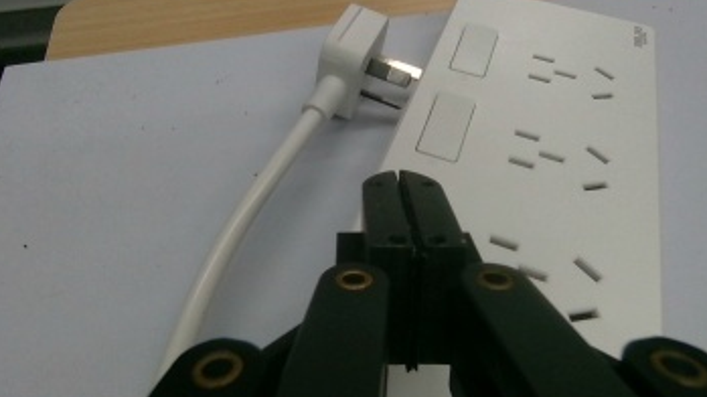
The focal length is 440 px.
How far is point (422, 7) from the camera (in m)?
0.271
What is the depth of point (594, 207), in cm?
13.4
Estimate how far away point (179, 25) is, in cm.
25.7
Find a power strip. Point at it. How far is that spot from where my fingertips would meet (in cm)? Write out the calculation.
Where the fingertips would meet: at (390, 213), depth ≈ 11.4 cm
Power strip: at (527, 128), depth ≈ 15.1 cm
Forward = object depth - fingertip depth = 15.1 - 11.4 = 3.7 cm
Right of the fingertips ≈ 5.1 cm
Down from the fingertips ≈ -2.7 cm
Straight-line distance = √(forward² + right² + down²) = √(3.7² + 5.1² + (-2.7)²) = 6.9 cm
